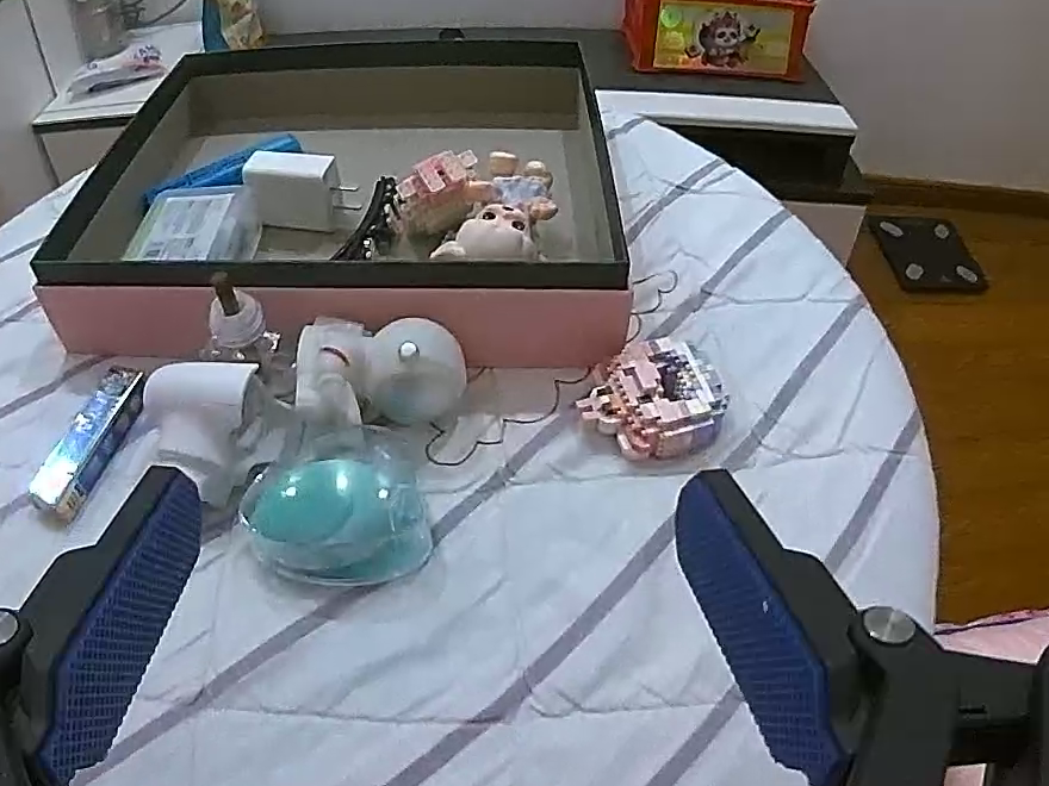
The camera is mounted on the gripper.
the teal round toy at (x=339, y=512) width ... 0.065 metres
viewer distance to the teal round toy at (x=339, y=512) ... 0.249 metres
